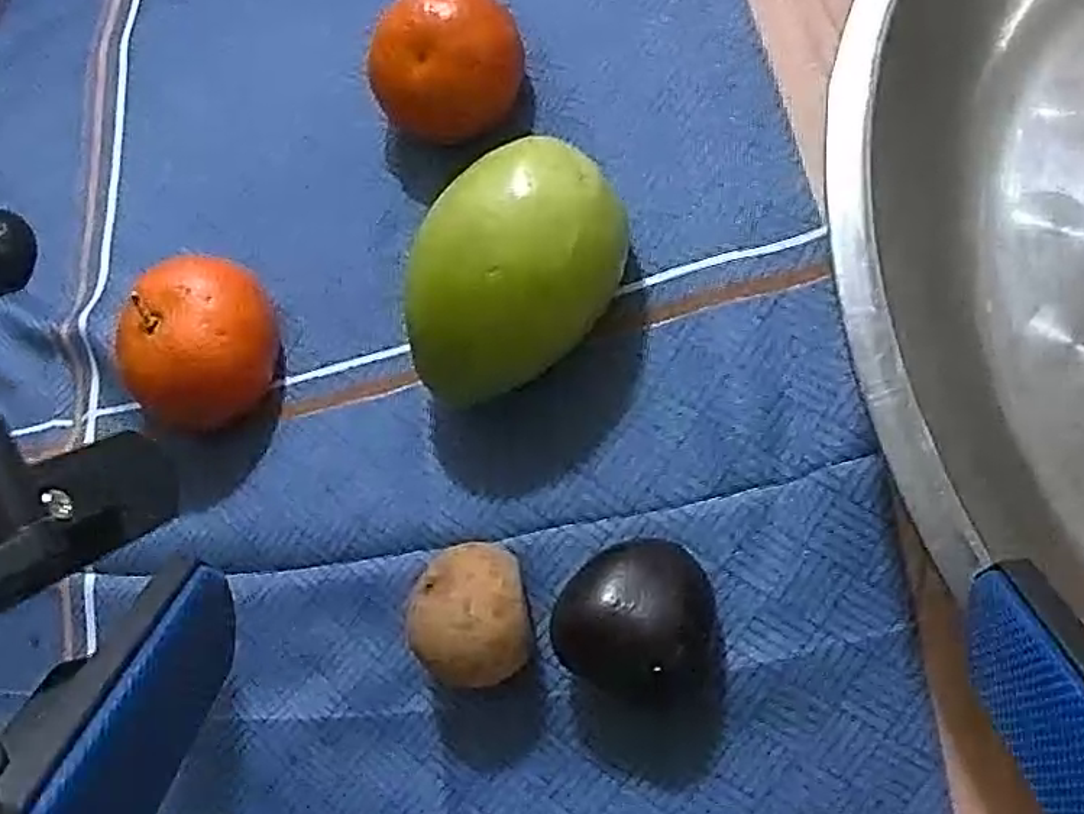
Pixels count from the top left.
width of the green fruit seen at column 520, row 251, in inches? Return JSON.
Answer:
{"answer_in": 1.9}
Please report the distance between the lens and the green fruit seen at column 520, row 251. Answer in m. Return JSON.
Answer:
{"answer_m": 0.157}
